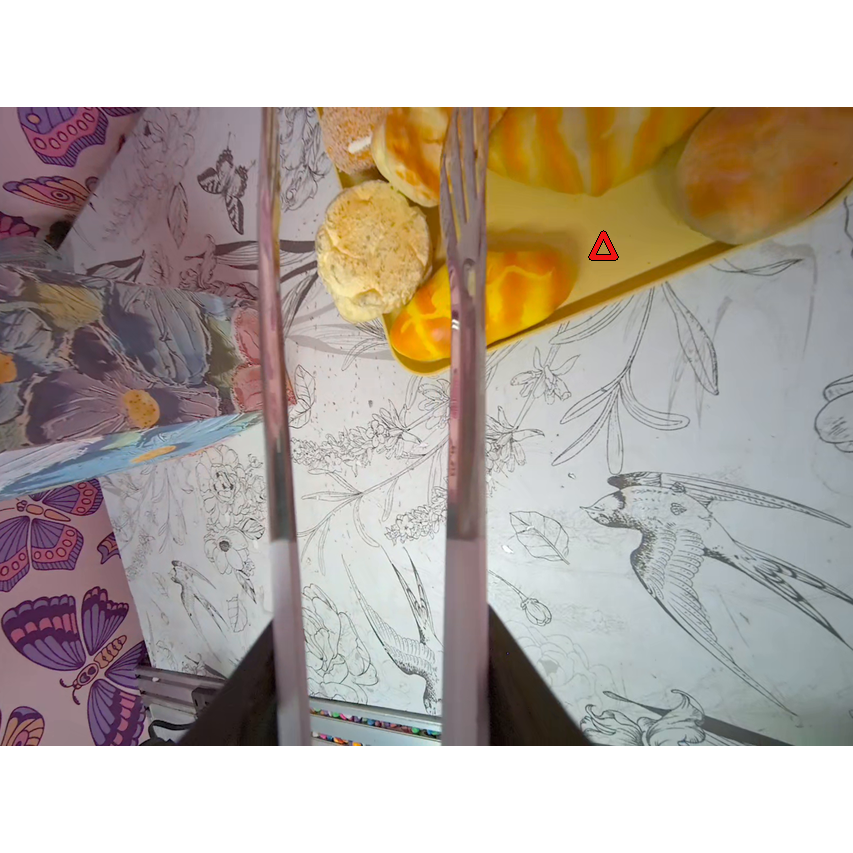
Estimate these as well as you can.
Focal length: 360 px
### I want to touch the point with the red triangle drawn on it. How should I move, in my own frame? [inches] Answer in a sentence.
The point with the red triangle drawn on it is 5.3 in to the right, 3.1 in up and 7.3 in forward.

